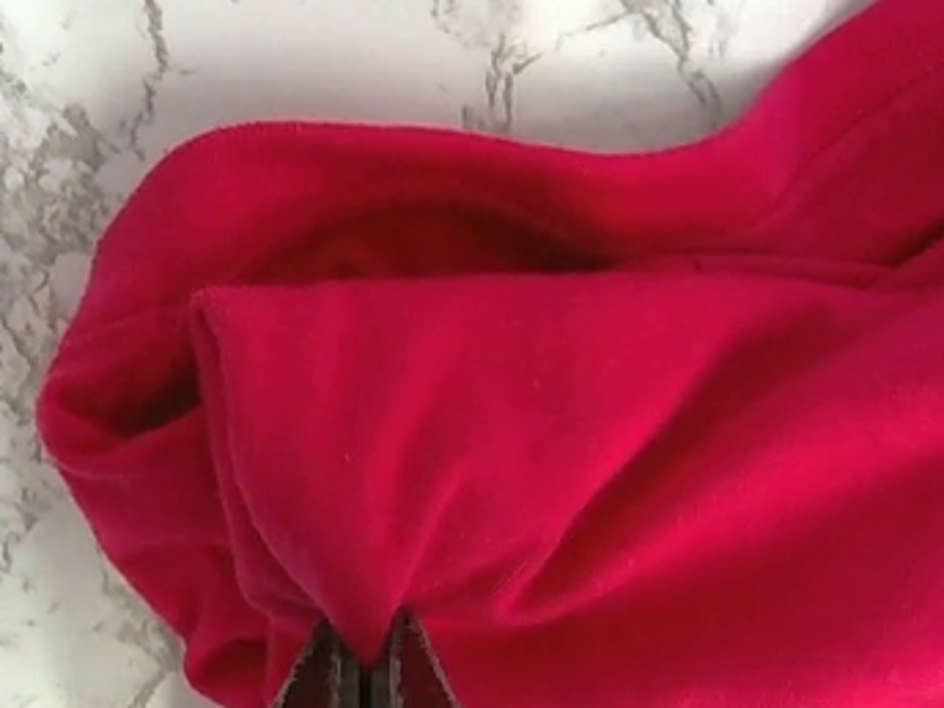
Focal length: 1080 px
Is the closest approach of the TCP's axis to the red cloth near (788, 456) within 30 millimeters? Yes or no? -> no
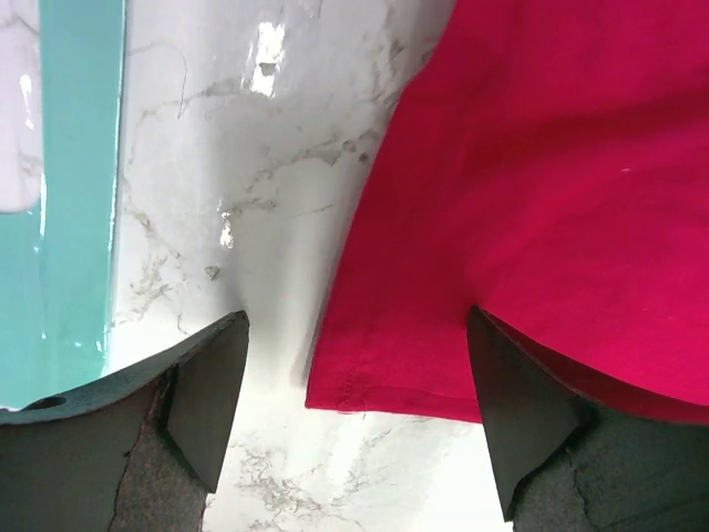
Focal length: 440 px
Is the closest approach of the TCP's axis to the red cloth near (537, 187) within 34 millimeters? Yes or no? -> no
